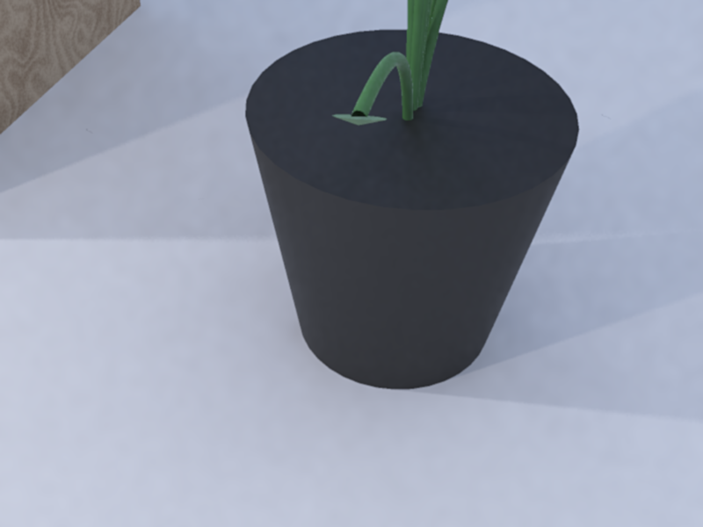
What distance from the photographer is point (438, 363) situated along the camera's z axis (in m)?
0.359

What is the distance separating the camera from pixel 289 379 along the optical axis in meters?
0.372

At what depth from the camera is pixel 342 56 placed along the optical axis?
355 millimetres

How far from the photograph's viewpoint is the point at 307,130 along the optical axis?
12.37 inches

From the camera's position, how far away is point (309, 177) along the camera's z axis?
11.54 inches

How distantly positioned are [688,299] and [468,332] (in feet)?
0.429

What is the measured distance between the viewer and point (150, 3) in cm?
63.0

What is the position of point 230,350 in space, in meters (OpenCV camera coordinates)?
(-0.053, 0.038, 0.384)

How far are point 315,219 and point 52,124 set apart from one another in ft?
0.895

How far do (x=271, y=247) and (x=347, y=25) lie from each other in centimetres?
24.1

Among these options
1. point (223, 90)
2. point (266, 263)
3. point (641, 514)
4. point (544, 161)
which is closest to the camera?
point (544, 161)

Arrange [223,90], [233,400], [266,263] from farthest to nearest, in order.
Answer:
[223,90], [266,263], [233,400]

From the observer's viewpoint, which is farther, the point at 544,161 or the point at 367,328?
the point at 367,328

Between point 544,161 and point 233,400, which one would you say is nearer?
point 544,161

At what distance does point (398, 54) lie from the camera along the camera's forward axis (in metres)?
0.264

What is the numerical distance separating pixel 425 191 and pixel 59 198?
9.70 inches

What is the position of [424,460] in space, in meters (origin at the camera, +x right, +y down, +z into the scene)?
(0.029, 0.077, 0.344)

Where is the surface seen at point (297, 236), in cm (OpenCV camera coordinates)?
(-2.0, -1.0, 32.0)

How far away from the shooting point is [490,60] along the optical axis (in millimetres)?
356

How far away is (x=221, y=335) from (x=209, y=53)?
257 millimetres

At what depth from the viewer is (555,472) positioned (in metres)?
0.341

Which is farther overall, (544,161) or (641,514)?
(641,514)

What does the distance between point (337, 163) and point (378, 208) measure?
0.026 meters
